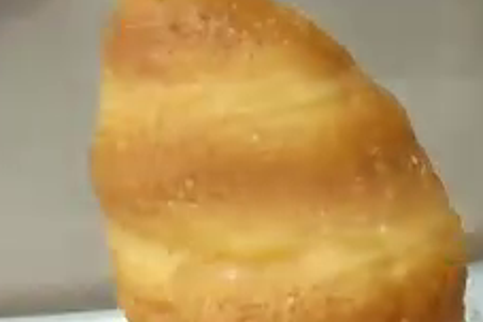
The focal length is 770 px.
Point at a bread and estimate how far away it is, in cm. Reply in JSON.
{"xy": [284, 227], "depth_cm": 9.3}
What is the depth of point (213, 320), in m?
0.093
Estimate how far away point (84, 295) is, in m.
0.315
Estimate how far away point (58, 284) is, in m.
0.315
